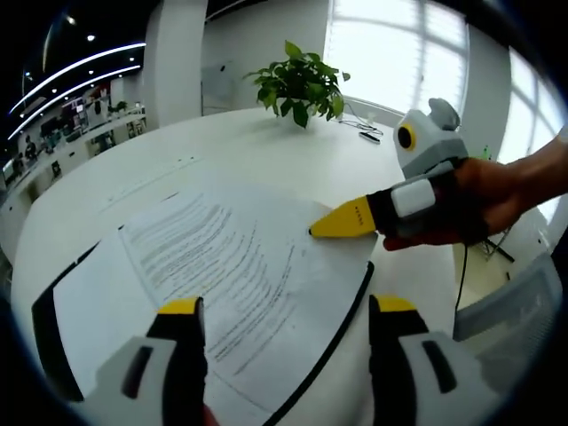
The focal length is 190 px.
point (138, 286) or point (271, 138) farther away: point (271, 138)
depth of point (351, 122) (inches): 42.4
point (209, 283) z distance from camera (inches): 6.5
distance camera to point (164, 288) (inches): 5.9
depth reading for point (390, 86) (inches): 59.4
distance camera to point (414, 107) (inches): 58.4
